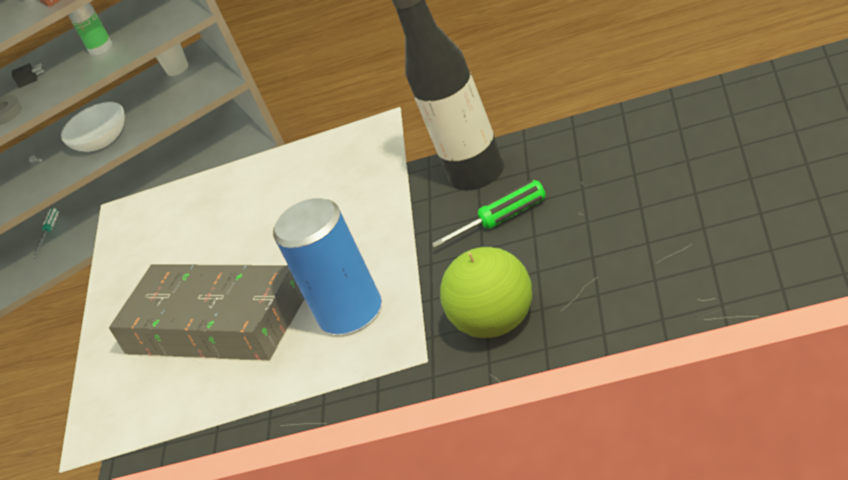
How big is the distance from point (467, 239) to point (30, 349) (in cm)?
165.6

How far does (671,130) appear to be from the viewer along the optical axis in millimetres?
1529

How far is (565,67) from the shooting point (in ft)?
10.05

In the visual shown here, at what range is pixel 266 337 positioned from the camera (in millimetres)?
1459

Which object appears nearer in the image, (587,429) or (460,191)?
(587,429)

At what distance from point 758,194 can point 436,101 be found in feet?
1.05

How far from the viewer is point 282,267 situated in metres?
1.50

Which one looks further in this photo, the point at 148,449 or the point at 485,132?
the point at 485,132

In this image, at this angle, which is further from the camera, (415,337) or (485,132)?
(485,132)

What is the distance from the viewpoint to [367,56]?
10.987ft

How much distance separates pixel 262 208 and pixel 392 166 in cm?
14.9

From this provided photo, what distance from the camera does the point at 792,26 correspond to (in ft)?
9.56

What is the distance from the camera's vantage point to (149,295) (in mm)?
1540

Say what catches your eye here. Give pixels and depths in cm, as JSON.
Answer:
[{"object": "screwdriver", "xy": [503, 208], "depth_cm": 149.3}]

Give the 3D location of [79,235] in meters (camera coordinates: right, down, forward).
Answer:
(-0.706, -0.009, 3.161)

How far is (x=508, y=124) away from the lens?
298.0 cm

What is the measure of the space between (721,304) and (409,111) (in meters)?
1.86

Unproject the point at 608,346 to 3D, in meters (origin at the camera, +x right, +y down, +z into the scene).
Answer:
(0.159, 0.092, 1.330)
